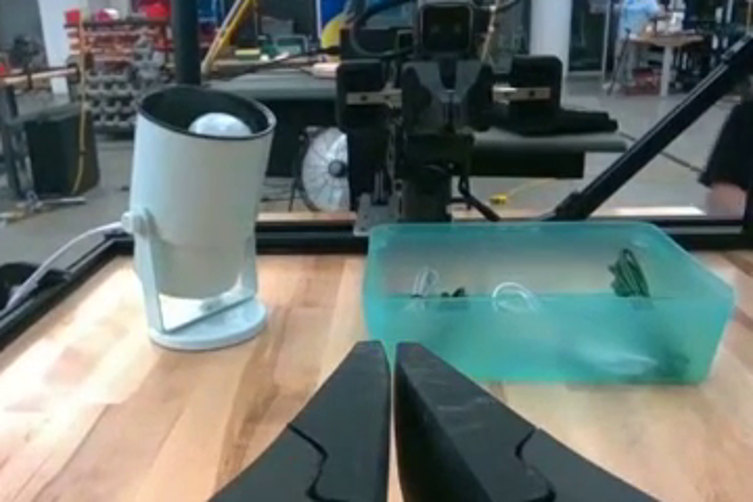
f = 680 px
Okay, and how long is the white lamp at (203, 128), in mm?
Approximately 264 millimetres.
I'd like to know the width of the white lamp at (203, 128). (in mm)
Approximately 124 millimetres.
